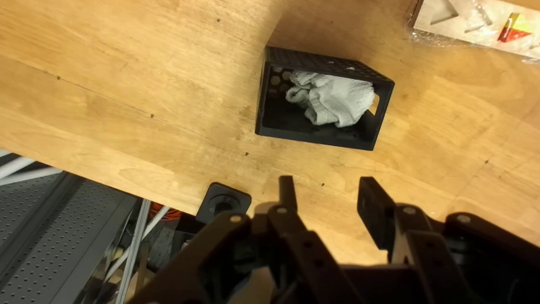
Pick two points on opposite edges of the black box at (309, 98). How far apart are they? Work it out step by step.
Actual span: about 13.6 cm
Edge pixels: (260, 90), (385, 111)
Span in pixels = sqrt((385 - 260)^2 + (111 - 90)^2) = 127 px
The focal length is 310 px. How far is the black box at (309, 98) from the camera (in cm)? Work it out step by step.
Depth = focal length * actual span / span in pixels = 310 * 13.6 / 127 = 33.2 cm
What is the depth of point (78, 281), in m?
0.98
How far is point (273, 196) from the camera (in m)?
0.53
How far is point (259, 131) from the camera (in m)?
0.35
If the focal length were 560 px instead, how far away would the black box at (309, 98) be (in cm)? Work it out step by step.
Depth = focal length * actual span / span in pixels = 560 * 13.6 / 127 = 60.0 cm
